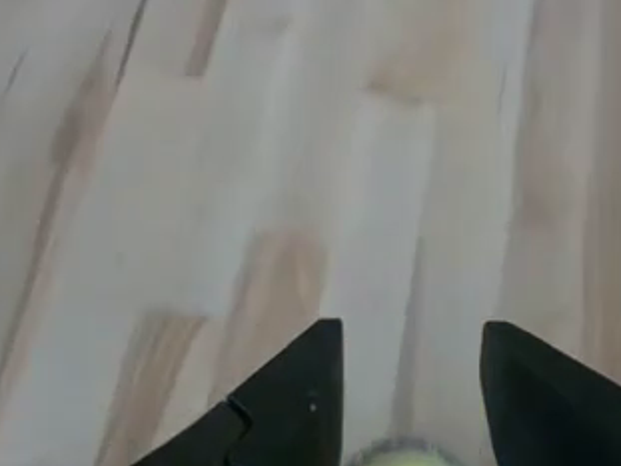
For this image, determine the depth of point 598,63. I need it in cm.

I'd say 40.9 centimeters.

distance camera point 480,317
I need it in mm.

355 millimeters from the camera.

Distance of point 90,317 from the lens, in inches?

14.0 inches or so.

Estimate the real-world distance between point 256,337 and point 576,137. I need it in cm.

About 23.0 centimeters.

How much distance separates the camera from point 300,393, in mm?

I'd estimate 77 millimeters.

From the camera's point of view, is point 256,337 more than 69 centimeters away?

Nope.

